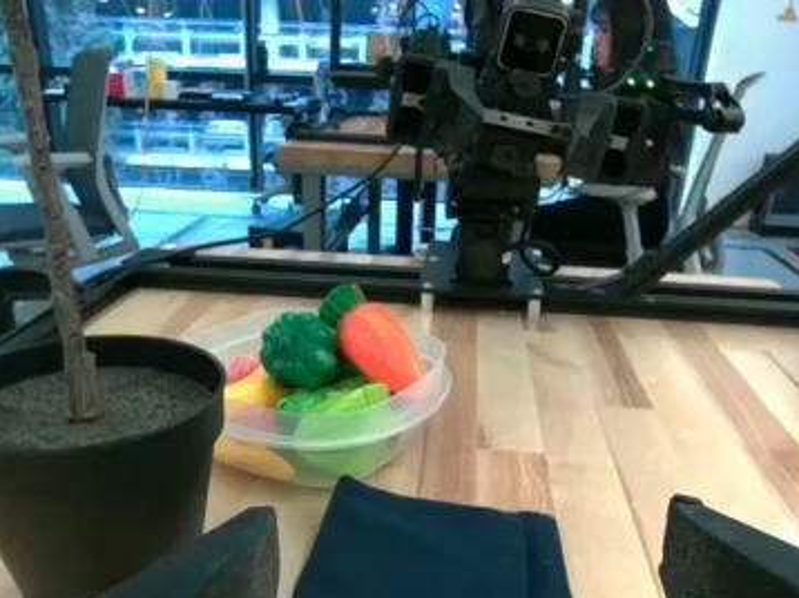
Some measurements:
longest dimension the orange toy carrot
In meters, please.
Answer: 0.060
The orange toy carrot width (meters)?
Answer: 0.039
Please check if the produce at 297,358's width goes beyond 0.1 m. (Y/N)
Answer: N
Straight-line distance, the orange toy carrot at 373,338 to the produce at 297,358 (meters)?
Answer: 0.048
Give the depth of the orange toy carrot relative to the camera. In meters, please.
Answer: 0.448
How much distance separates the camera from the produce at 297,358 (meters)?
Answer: 0.443
